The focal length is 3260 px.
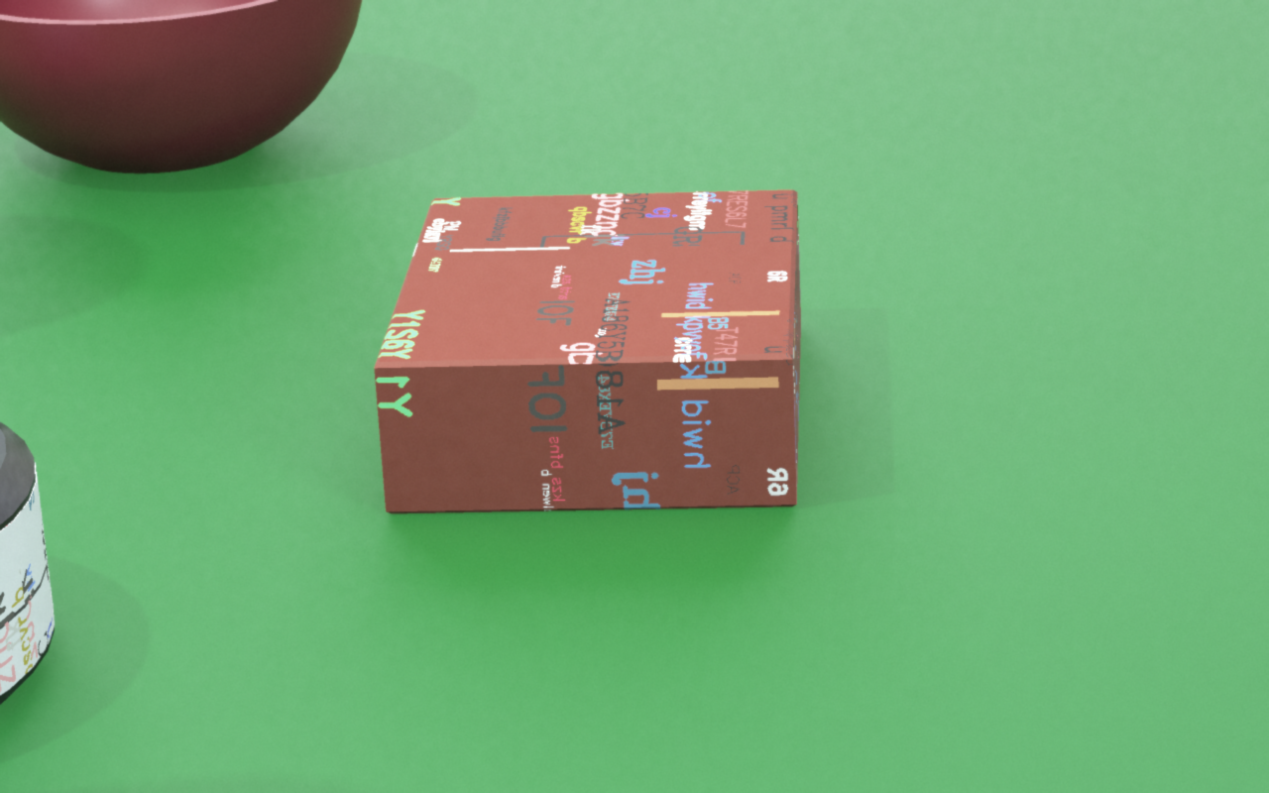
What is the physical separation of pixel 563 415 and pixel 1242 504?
116mm

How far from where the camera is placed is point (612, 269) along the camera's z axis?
59.1cm

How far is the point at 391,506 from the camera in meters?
0.56

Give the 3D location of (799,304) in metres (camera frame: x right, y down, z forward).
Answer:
(0.032, -0.018, 0.625)

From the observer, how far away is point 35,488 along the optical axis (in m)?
0.51

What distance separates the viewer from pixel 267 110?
732 mm

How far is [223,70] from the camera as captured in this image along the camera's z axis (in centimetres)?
71.5

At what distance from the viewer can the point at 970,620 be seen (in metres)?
0.52

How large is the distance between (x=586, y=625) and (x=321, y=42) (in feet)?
0.82

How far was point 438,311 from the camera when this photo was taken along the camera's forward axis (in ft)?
1.89

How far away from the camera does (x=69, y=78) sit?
712 mm

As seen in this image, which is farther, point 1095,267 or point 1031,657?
point 1095,267

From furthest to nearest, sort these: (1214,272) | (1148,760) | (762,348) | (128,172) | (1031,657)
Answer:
1. (128,172)
2. (1214,272)
3. (762,348)
4. (1031,657)
5. (1148,760)

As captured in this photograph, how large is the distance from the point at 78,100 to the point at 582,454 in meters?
0.21

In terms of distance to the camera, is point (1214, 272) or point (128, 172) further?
point (128, 172)

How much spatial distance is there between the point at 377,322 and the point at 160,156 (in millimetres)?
106

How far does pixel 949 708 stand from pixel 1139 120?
0.29 metres

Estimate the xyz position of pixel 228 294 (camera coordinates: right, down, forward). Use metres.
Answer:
(-0.083, -0.021, 0.670)

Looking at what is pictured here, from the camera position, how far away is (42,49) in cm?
70.9

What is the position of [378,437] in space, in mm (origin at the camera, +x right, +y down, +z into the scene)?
(-47, 8, 597)

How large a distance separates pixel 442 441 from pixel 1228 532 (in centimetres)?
13.3

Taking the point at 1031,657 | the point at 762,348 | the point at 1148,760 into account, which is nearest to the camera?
the point at 1148,760
